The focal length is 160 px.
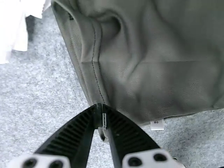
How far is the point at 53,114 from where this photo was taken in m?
0.20

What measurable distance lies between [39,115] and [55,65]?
76 mm

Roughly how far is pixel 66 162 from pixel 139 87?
12.1cm

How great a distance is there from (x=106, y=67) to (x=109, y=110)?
0.06m

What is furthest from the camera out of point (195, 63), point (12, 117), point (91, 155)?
point (91, 155)

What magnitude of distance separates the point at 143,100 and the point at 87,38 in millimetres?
95

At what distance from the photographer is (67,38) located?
0.15 metres

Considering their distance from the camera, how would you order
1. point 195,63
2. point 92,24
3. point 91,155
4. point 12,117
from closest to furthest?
point 92,24
point 195,63
point 12,117
point 91,155

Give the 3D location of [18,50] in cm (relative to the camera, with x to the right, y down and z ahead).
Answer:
(-8.4, -2.9, 14.9)

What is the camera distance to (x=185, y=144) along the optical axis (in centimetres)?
24.5

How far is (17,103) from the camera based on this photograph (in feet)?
0.62

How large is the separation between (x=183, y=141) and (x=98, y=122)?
0.18m

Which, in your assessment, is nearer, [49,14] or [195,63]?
[49,14]

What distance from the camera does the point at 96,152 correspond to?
0.805 feet

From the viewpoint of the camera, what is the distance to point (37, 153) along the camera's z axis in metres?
0.08

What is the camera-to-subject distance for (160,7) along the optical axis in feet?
0.47

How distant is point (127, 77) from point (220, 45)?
9.8 cm

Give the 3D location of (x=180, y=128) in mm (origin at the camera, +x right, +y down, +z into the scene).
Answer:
(102, 66, 226)

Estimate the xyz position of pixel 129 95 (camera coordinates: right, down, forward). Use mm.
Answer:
(25, 15, 181)

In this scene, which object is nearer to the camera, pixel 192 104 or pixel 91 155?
pixel 192 104

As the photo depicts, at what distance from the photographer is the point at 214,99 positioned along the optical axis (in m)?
0.19

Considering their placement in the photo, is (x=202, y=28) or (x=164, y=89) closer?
(x=202, y=28)

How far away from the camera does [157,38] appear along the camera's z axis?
0.510ft
